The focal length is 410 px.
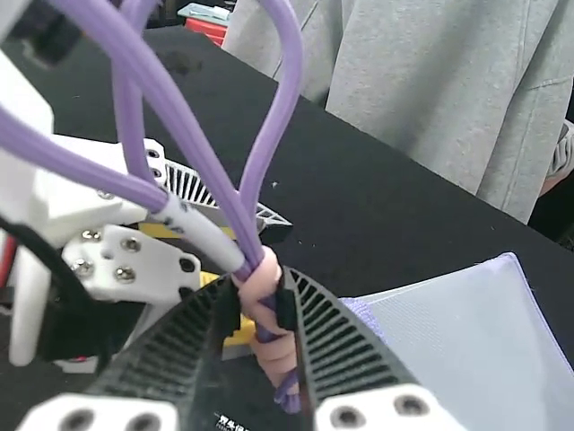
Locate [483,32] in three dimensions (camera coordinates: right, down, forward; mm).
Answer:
(290, -253, 586)

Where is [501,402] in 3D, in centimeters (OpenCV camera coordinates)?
(14.0, 12.3, 26.0)

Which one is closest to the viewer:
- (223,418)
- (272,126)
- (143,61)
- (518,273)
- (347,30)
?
(143,61)

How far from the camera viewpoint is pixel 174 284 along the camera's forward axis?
0.415ft

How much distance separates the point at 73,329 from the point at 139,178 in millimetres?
53

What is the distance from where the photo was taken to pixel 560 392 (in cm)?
27.1

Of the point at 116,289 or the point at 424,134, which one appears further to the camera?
the point at 424,134

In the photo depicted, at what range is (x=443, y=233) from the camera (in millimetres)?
363

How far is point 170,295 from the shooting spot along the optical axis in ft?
0.405

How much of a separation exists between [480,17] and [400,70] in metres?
0.125

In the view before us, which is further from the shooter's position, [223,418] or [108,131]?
[108,131]

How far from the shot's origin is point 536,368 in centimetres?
28.3

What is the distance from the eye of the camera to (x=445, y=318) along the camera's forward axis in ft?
0.989

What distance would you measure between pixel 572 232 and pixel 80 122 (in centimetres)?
147.2

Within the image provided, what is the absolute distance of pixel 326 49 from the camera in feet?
2.246

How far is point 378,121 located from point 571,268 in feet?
1.278

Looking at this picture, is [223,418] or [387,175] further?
[387,175]

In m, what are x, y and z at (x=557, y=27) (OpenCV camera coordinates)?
(0.408, -0.269, 0.599)

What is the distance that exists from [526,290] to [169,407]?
33.9 cm

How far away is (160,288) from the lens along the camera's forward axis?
4.82 inches

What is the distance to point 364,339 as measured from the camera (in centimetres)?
9.2

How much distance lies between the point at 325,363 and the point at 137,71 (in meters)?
0.071

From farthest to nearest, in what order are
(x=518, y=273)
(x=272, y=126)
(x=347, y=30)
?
(x=347, y=30) → (x=518, y=273) → (x=272, y=126)
